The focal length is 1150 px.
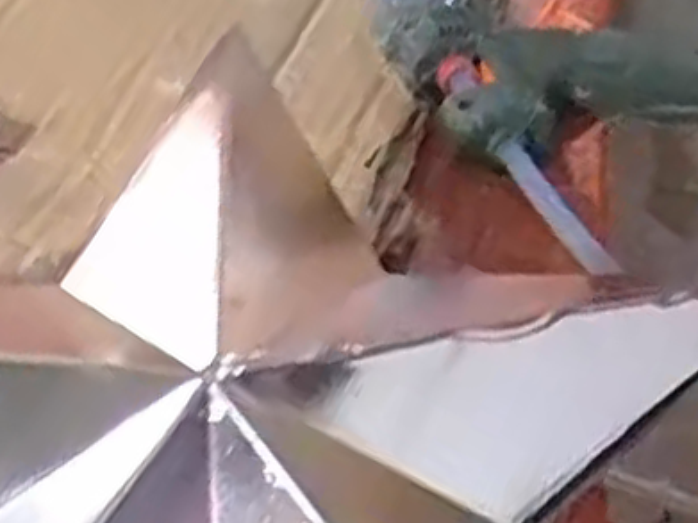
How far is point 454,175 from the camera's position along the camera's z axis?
14.84 inches

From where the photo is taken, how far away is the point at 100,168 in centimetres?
37.5

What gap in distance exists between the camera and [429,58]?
0.377 meters

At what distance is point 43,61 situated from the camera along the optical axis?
416 millimetres

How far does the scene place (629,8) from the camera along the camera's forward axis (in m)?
1.564

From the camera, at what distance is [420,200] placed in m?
0.365

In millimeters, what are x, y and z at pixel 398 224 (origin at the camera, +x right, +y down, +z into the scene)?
(16, -12, 356)

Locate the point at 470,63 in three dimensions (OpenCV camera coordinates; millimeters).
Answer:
(41, -66, 378)

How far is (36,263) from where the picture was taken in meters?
0.337

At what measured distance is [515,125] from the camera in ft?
1.165

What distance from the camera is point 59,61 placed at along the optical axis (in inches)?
16.32
